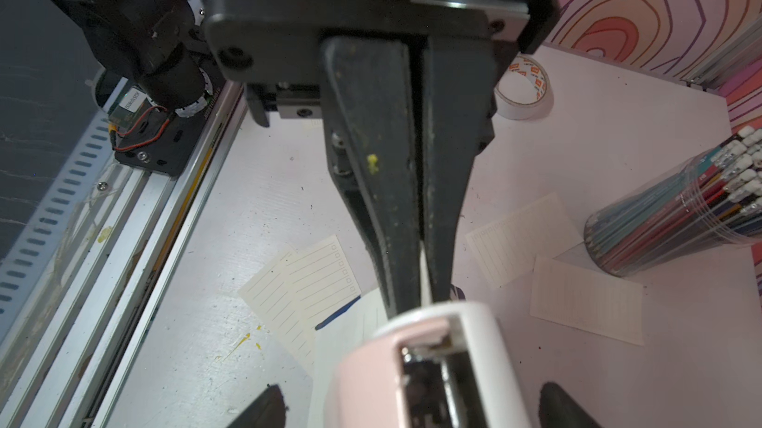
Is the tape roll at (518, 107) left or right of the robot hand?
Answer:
right
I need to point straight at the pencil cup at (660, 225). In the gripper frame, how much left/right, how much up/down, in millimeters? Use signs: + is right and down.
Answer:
241, 51
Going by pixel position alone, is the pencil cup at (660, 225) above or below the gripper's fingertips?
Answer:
Above
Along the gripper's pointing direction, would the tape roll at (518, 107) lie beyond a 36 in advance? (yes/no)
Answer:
No
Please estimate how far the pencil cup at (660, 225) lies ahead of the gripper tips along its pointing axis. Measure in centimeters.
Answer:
21.4
